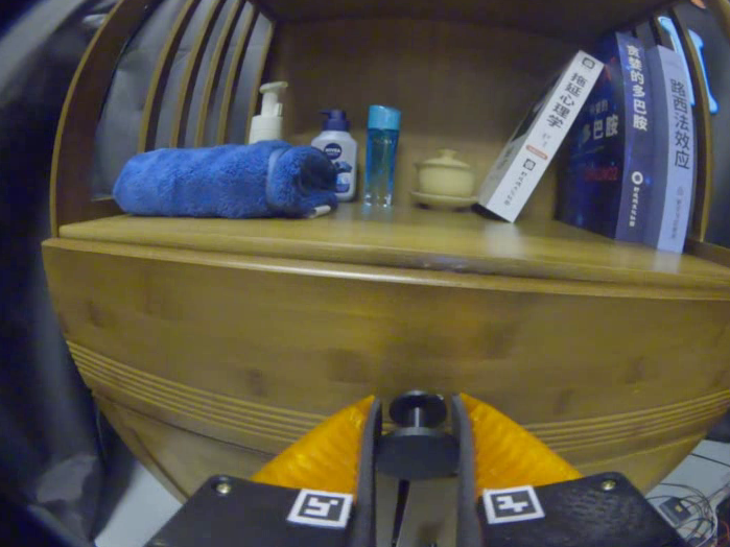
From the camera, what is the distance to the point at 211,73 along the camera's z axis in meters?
0.308

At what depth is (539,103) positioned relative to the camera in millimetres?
332

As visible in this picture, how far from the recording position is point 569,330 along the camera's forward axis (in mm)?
130

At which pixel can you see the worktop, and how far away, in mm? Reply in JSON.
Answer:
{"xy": [411, 246], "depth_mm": 151}

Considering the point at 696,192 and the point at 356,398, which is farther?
the point at 696,192

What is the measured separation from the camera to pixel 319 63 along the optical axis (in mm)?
430

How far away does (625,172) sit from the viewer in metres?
0.236

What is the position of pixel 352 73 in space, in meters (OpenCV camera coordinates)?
(-0.032, -0.342, 0.430)

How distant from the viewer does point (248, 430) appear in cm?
16.8

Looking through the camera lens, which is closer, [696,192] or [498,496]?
[498,496]

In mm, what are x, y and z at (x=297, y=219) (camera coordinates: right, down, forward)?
(-48, -42, 232)

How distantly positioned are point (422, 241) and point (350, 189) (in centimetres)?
27.5

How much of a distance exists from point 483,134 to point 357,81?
20.7 centimetres

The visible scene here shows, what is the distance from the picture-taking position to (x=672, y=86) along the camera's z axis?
170 millimetres

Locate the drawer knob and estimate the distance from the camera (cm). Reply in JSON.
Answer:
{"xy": [417, 405], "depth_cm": 13.7}

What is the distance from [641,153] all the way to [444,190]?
22.1cm

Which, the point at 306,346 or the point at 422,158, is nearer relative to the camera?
the point at 306,346

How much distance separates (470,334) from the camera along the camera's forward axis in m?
0.136

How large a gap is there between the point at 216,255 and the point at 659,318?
0.728ft
